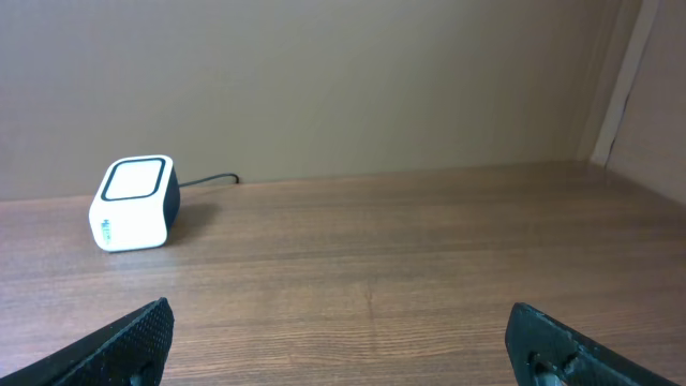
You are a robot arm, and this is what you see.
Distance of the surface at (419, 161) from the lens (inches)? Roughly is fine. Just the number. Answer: 25
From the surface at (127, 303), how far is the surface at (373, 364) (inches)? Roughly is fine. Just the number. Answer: 10
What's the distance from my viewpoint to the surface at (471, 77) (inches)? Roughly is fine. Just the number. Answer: 23
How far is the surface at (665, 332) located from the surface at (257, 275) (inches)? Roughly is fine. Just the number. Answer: 15
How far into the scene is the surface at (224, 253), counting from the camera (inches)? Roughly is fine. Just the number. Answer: 17
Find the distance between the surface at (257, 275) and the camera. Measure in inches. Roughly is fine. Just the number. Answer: 15
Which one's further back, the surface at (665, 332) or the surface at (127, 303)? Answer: surface at (127, 303)
